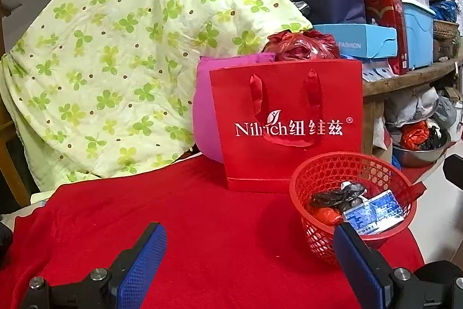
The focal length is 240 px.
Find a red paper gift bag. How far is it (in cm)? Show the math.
Position in the image: (288, 123)
Edges: (217, 128), (360, 124)
Size in pixels = sqrt((360 - 217)**2 + (128 - 124)**2) = 143 px
Physical size ~ 33.9 cm
Depth = focal length * physical size / size in pixels = 240 * 33.9 / 143 = 56.9 cm
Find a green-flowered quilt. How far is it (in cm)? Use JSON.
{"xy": [124, 50], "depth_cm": 93.4}
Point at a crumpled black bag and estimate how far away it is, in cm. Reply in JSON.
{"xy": [336, 195], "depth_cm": 41.1}
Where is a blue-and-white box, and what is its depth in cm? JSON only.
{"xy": [373, 211], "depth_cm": 32.9}
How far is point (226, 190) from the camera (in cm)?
66.1
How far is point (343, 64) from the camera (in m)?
0.435
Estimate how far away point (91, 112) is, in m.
0.921
